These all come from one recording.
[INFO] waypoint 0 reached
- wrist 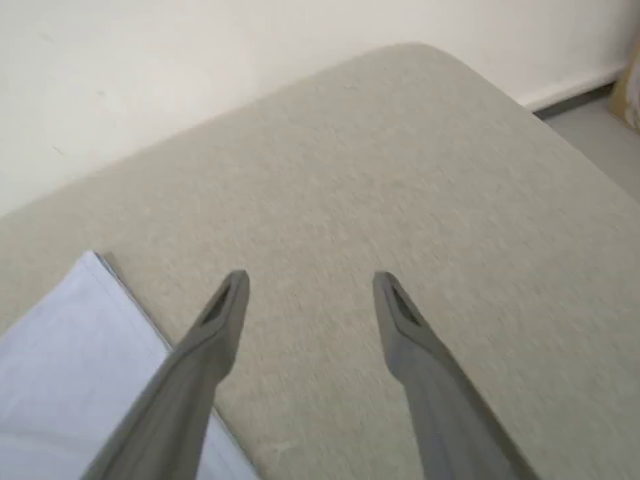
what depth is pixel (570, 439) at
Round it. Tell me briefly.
Measured from the camera, pixel (570, 439) is 6 inches away.
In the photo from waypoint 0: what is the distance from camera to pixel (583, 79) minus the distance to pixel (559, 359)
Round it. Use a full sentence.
The depth of pixel (583, 79) minus the depth of pixel (559, 359) comes out to 19 inches.
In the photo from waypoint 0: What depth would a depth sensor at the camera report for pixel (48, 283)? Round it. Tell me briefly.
The camera sees pixel (48, 283) at a depth of 12 inches.
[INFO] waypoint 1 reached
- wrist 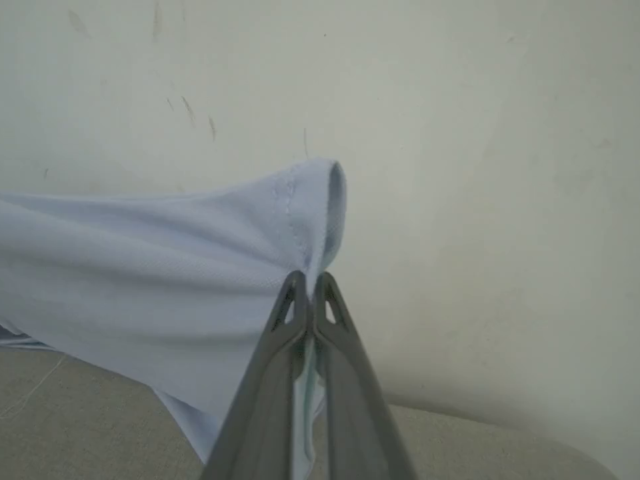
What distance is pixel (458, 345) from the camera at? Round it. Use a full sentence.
From where the picture was taken, pixel (458, 345) is about 15 inches away.
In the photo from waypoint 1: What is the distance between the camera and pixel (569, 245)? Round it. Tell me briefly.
The distance between the lens and pixel (569, 245) is 11 inches.
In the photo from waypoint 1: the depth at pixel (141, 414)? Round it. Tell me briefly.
In camera coordinates, pixel (141, 414) has a depth of 11 inches.
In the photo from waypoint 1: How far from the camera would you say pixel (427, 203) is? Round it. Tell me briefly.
The distance from the camera to pixel (427, 203) is 11 inches.
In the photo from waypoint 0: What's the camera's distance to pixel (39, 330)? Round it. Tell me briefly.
The depth of pixel (39, 330) is 11 inches.
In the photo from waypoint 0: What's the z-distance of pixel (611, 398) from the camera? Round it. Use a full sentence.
Relative to the camera, pixel (611, 398) sits at a depth of 6 inches.
